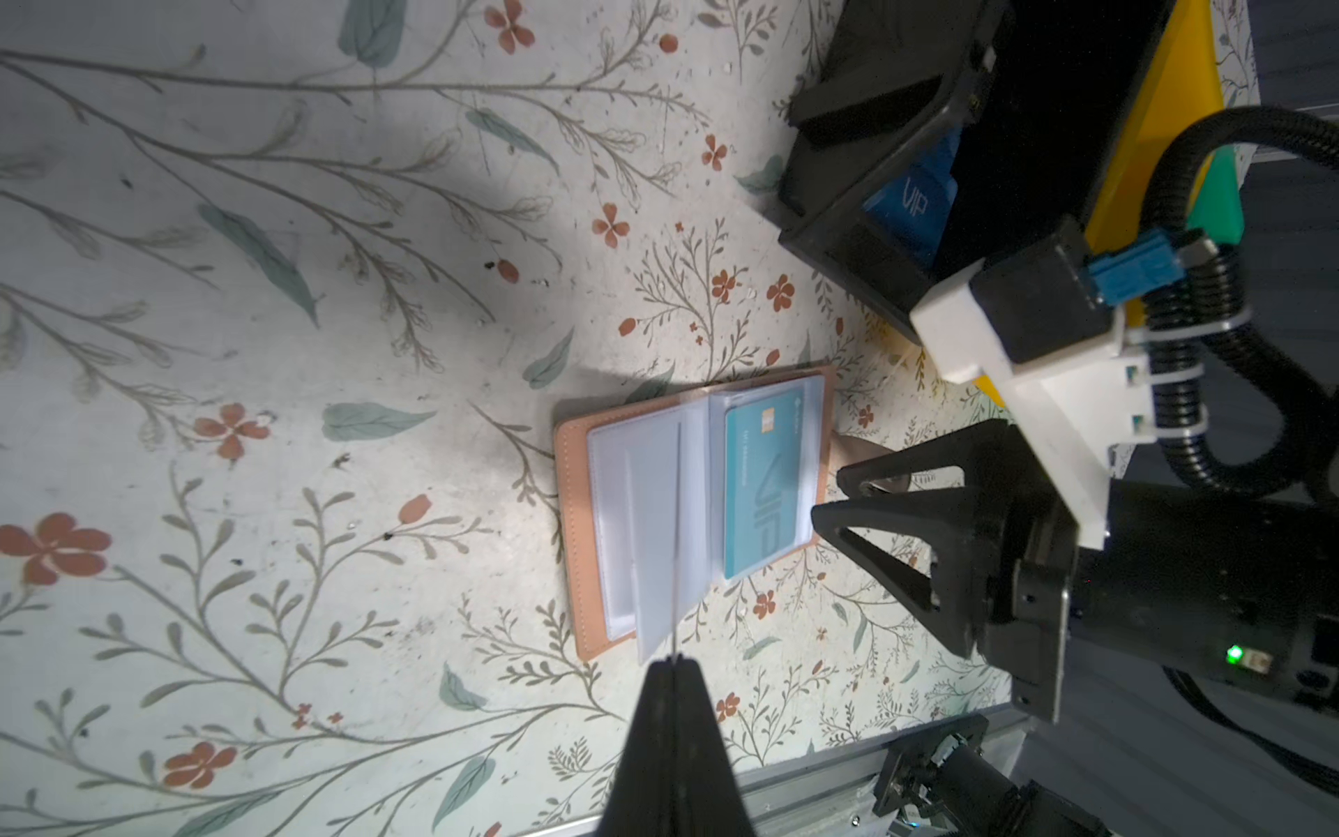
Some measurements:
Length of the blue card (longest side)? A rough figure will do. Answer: Approximately 8 centimetres
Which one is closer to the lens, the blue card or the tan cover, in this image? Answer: The tan cover
